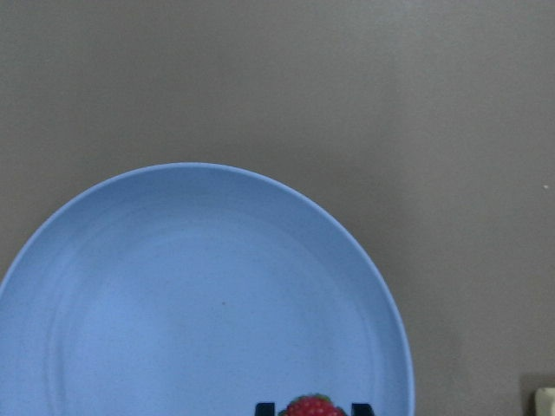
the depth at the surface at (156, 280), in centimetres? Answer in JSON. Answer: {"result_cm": 23.0}
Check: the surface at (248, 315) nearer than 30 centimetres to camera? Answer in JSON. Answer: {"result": true}
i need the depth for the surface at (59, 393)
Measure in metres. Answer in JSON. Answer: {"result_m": 0.221}
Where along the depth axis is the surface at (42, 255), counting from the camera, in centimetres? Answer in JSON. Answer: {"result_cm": 21.6}
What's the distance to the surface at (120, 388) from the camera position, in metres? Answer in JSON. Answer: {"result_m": 0.225}
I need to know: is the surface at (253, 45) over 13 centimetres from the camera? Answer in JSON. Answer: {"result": true}
